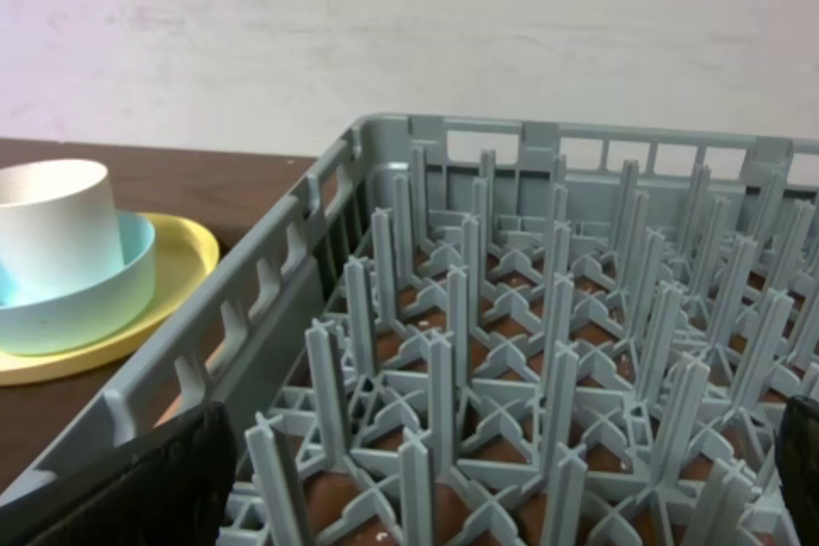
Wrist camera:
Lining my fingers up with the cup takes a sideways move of 258 mm left.
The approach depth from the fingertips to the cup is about 215 mm.
